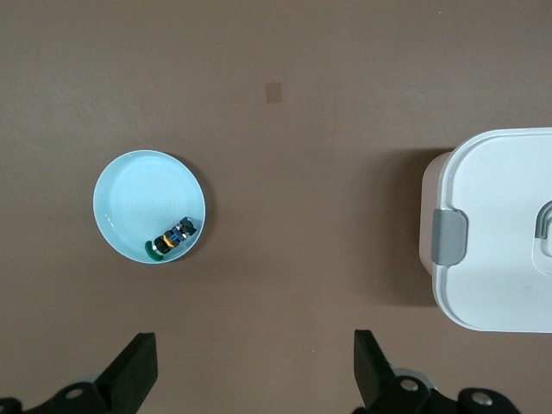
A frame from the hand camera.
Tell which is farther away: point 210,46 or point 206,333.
point 206,333
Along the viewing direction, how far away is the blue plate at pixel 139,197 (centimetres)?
54.8
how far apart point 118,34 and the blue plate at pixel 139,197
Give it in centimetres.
25.4
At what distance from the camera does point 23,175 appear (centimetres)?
55.5
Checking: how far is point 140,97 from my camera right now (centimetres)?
52.3
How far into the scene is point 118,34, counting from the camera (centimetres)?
50.9
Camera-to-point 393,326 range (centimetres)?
56.0
